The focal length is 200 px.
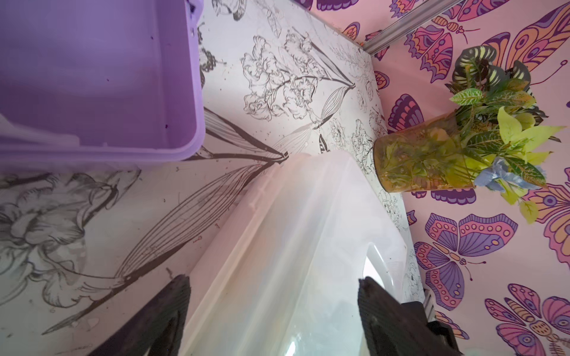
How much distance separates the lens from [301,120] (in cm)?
33.8

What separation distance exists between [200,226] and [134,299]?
0.236 feet

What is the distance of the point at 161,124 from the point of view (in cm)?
19.4

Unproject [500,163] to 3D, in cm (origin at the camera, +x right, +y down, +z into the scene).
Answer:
(35.8, -1.6, 31.7)

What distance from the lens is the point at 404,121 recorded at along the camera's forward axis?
59.1 centimetres

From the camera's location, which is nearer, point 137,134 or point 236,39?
point 137,134

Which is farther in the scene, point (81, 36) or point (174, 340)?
point (81, 36)

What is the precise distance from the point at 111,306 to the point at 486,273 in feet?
2.50

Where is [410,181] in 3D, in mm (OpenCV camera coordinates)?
(315, 15, 466)

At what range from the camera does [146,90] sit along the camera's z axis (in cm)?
19.1

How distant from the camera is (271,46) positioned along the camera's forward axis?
32.4 cm

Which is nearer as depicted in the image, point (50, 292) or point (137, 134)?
point (50, 292)

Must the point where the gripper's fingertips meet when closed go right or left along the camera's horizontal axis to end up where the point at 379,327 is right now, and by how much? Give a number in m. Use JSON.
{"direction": "right", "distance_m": 0.043}

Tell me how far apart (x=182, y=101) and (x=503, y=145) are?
49.8 cm

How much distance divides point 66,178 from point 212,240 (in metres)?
0.12

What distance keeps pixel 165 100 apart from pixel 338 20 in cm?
49.5

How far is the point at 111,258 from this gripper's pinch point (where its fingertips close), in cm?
14.2

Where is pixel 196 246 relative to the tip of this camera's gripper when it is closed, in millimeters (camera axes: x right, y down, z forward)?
(-78, 16, 102)

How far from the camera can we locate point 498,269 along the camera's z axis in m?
0.49

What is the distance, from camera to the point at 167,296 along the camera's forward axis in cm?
7.4

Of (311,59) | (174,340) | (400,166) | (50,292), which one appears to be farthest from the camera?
(400,166)

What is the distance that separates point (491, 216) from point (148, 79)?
0.74 metres

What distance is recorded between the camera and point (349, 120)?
17.84 inches

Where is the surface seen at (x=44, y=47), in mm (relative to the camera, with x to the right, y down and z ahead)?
(-175, -91, 151)

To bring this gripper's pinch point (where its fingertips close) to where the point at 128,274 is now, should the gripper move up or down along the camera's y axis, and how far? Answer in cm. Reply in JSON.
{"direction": "down", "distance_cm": 2.5}

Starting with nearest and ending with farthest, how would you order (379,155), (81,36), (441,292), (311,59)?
(81,36), (311,59), (379,155), (441,292)

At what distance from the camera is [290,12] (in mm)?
376
